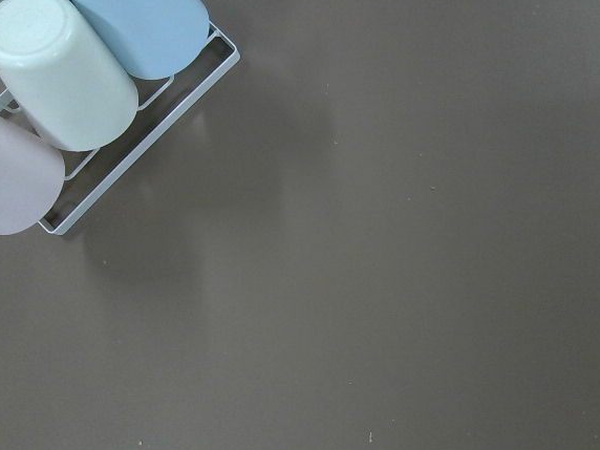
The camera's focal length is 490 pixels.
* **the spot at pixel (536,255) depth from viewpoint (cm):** 39.0
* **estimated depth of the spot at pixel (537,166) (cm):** 39.9
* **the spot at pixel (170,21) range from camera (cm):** 32.2
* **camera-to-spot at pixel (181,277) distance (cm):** 41.7
